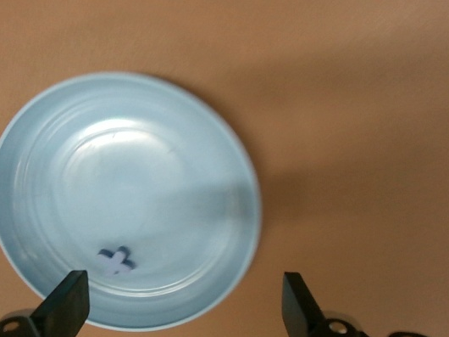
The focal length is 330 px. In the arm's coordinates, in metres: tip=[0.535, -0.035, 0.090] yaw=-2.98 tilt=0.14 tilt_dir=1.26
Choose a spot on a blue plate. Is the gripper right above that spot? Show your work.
Blue plate: pixel (34, 171)
Spot straight below the gripper: (200, 219)
Offset right in the image ≈ -0.128 m
Offset up in the image ≈ 0.039 m
Image right, in the arm's axes = (cos(yaw), sin(yaw)) = (cos(-2.98), sin(-2.98)) = (-0.987, -0.161)
Image up, in the arm's axes = (-sin(yaw), cos(yaw)) = (0.161, -0.987)
Move = offset right * image right + offset up * image up = -0.128 * (-0.987, -0.161) + 0.039 * (0.161, -0.987) = (0.133, -0.018) m
New position = tip + move = (0.535, -0.035) + (0.133, -0.018) = (0.668, -0.053) m
Distance to move = sqrt(0.133^2 + (-0.018)^2) = 0.134 m
Lined up (within 0.02 m)? 0.134 >= 0.02, so no
